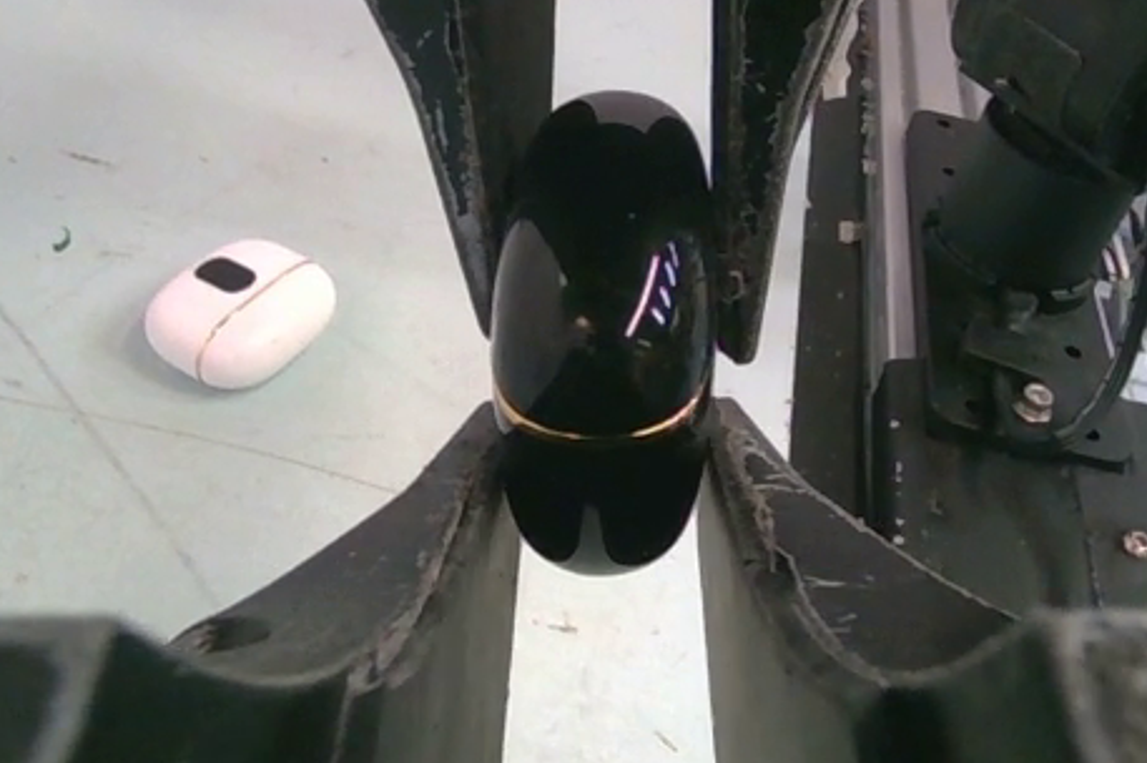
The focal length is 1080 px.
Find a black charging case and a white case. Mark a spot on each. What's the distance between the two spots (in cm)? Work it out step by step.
Black charging case: at (603, 314), depth ≈ 10.9 cm
White case: at (239, 314), depth ≈ 31.9 cm
Difference in the image plane ≈ 11.2 cm
Depth difference = 31.9 − 10.9 = 21.0 cm
Distance = √(difference in the image plane² + depth difference²) = √(11.2² + 21.0²) = 23.8 cm
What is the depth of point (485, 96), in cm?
11.5
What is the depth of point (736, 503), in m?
0.106
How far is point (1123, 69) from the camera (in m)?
0.315
